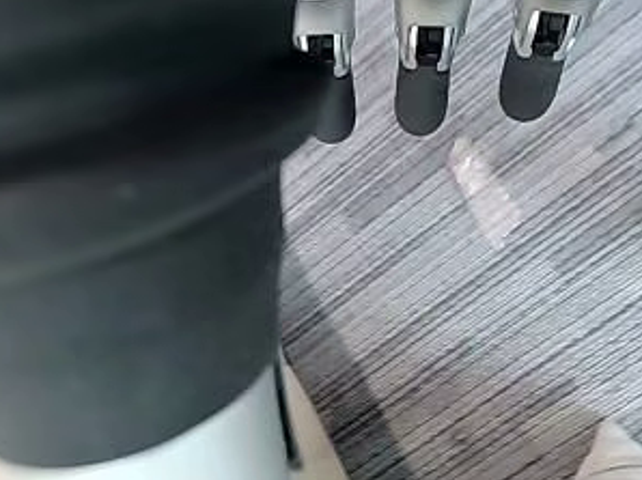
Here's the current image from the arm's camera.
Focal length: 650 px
Input: In terms of depth, which comes first from the camera: the surface at [298, 302] or the surface at [636, 218]?
Output: the surface at [636, 218]
Input: Is the separation between the surface at [317, 433] and the camera under 10 inches?
Output: no
Input: how far the surface at [106, 384] from the surface at [298, 302]
Report lengths in inches.
Output: ~23.6 inches
Input: How much is the distance from the surface at [128, 414] to the surface at [207, 470]? Report lengths in inches.
Output: ~0.5 inches
Input: Can you tell how far the surface at [207, 470] is from the camera? Report lengths in inches.
Output: ~3.0 inches
Input: Depth estimate for the surface at [106, 384], please. Report lengths in inches.
Output: ~2.6 inches
Input: How far away does the surface at [128, 414] sit from the point where this was shot? Report lengths in inches.
Output: ~2.7 inches
Input: The surface at [72, 125] is how far from the camera? Report lengths in inches.
Output: ~2.1 inches
